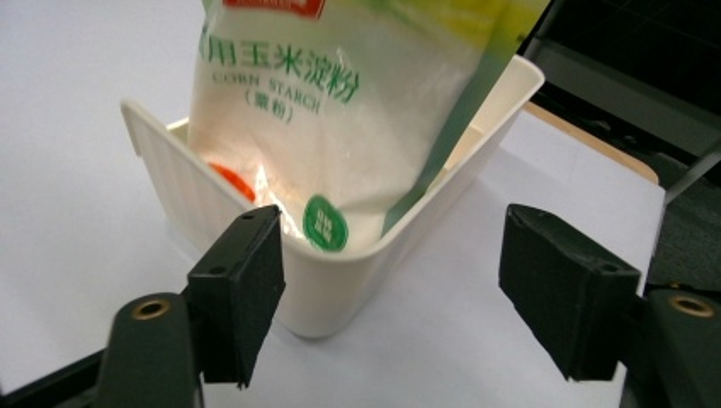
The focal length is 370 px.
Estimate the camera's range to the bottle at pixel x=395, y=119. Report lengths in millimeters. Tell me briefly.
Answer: I can't tell, because I don't see any bottle.
